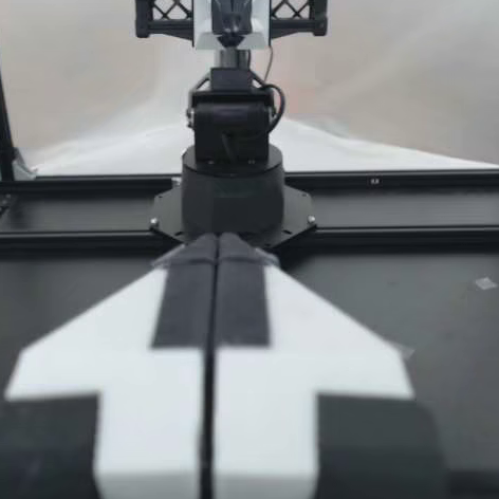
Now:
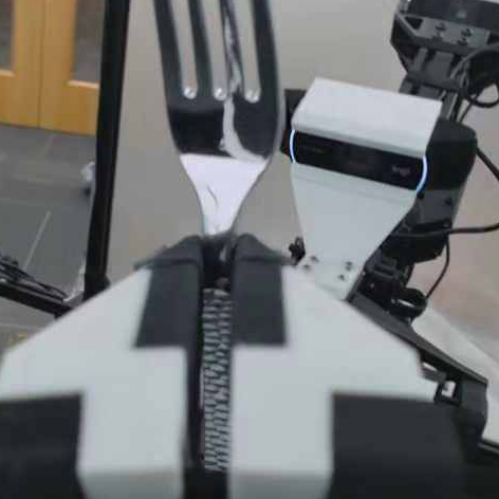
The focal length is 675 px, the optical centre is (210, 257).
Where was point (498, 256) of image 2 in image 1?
[310, 48]
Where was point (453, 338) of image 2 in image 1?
[296, 128]
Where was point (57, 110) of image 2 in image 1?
out of view
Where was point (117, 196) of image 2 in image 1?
[2, 72]
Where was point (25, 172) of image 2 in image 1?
out of view
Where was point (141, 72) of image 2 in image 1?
out of view
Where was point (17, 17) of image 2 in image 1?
out of view
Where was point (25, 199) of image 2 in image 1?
out of view
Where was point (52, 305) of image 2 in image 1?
out of view
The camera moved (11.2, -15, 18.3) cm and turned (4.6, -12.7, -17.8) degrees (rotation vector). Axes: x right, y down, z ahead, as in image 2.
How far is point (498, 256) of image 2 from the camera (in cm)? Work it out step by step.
Same point in image 1: (310, 48)
Lens distortion: small
Without the rotation = (310, 48) rotated by (-4.6, 12.7, 17.8) degrees = (520, 159)
Disparity in y = 159 − 256 = -97 px
Pixels from centre = 159 − 257 = -98 px
Depth = (focal length × move down − pixels from centre × move ahead) ÷ disparity = (675 × (-15) − (-98) × 18.3) ÷ (-97) = (-10125 − (-1793.4)) ÷ (-97) = -8331.6 ÷ (-97) = 85.9 cm
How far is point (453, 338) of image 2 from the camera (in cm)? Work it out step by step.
Same point in image 1: (296, 128)
Lens distortion: small
Without the rotation = (296, 128) rotated by (-4.6, 12.7, 17.8) degrees = (481, 235)
Disparity in y = 235 − 338 = -103 px
Pixels from centre = 235 − 257 = -22 px
Depth = (focal length × move down − pixels from centre × move ahead) ÷ disparity = (675 × (-15) − (-22) × 18.3) ÷ (-103) = (-10125 − (-402.6)) ÷ (-103) = -9722.4 ÷ (-103) = 94.4 cm
